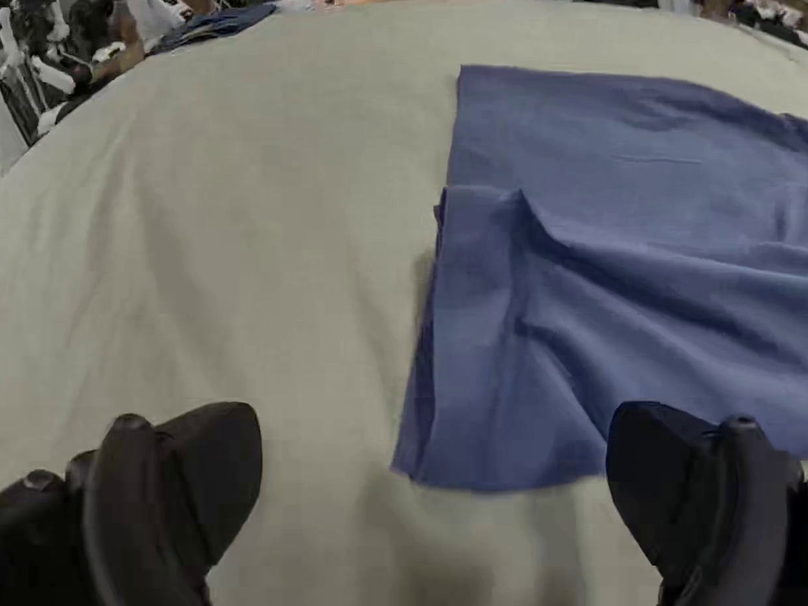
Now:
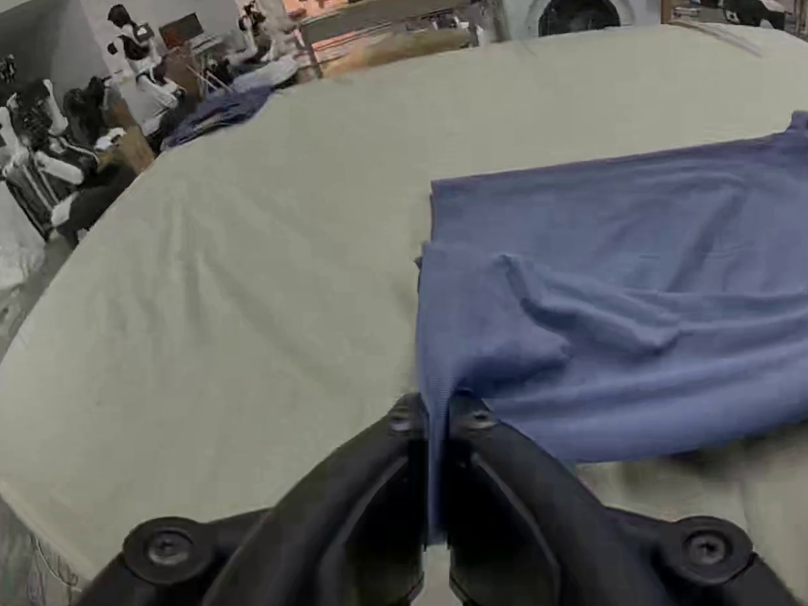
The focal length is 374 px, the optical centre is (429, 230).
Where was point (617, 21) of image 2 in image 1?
[656, 6]
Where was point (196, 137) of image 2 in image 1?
[181, 45]
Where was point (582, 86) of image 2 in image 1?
[623, 50]
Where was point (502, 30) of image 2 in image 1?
out of view
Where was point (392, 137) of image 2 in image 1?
[389, 60]
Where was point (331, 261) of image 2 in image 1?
[269, 186]
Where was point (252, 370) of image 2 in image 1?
[132, 318]
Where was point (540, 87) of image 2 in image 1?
[575, 41]
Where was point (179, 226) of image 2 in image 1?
[124, 131]
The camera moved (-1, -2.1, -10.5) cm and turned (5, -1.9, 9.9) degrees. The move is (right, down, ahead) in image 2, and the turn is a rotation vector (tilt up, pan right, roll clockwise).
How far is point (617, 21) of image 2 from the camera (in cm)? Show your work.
Match in image 1: (656, 6)
Lens distortion: too large to triangulate
Estimated depth ~ 123.4 cm
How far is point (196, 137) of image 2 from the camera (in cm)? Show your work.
Match in image 1: (181, 45)
Lens distortion: too large to triangulate
Estimated depth ~ 84.1 cm
